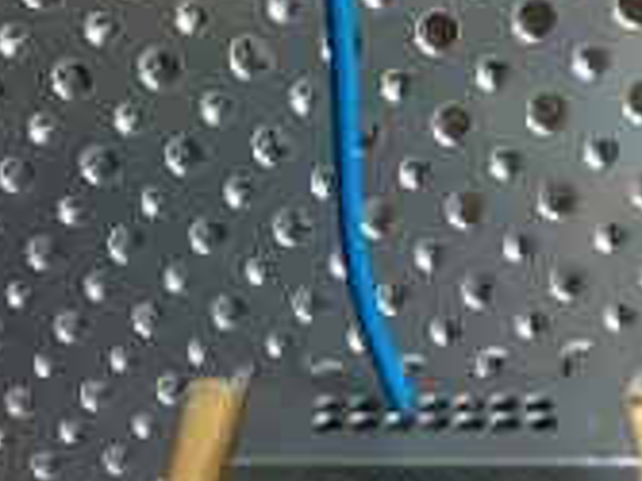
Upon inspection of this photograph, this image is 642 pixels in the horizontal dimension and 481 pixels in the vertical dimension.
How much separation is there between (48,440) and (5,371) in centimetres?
2.2

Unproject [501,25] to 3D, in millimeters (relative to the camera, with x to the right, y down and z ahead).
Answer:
(37, -44, 233)

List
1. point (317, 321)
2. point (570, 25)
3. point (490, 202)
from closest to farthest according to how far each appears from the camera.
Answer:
point (570, 25) < point (490, 202) < point (317, 321)

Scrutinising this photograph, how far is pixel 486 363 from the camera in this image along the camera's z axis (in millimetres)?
273

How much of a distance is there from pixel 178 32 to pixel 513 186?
0.078 metres

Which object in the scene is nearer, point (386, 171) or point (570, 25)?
point (570, 25)

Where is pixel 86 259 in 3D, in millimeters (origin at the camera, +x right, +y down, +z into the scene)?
(-55, 5, 278)

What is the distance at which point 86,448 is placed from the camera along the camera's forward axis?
302mm

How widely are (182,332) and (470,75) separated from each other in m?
0.096

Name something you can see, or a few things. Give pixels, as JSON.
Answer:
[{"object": "blue cable", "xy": [344, 90]}, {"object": "black connector block", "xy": [432, 467]}]

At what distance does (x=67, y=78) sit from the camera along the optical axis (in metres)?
0.261

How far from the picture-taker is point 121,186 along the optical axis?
0.267 meters

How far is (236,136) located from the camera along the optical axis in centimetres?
25.6

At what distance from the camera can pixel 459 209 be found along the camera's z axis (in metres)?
0.257

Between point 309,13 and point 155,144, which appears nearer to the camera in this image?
point 309,13

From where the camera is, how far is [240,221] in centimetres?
26.6

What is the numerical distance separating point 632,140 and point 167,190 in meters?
0.104

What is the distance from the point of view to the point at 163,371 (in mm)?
288
